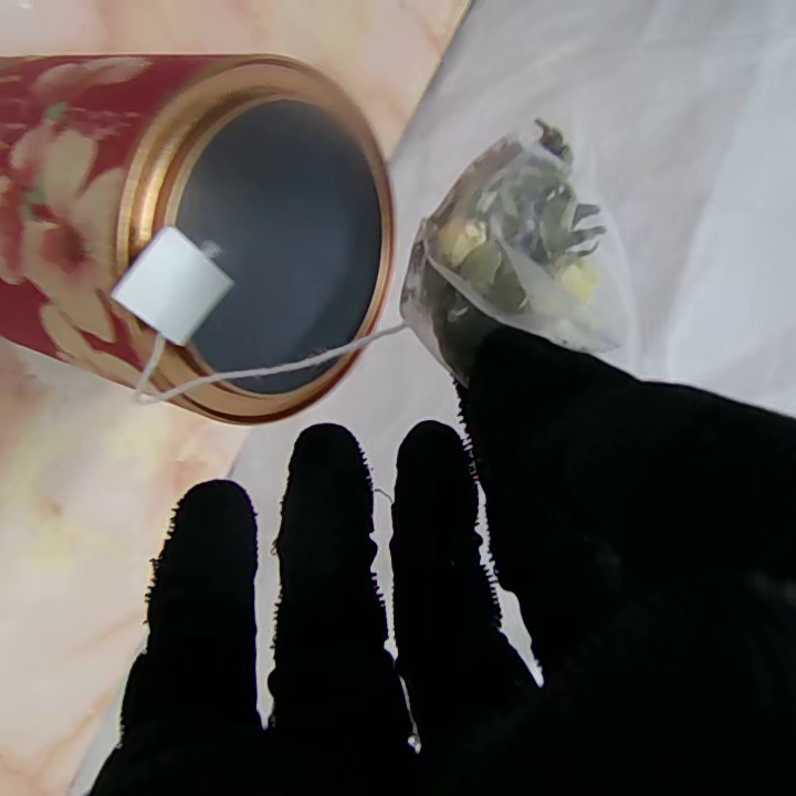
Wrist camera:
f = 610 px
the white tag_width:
0.8 inches
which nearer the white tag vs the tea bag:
the tea bag
